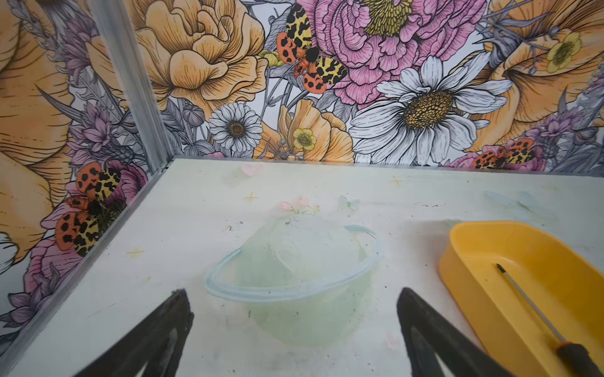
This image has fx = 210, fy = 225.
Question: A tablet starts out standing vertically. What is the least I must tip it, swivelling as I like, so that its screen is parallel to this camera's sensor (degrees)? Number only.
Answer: 39

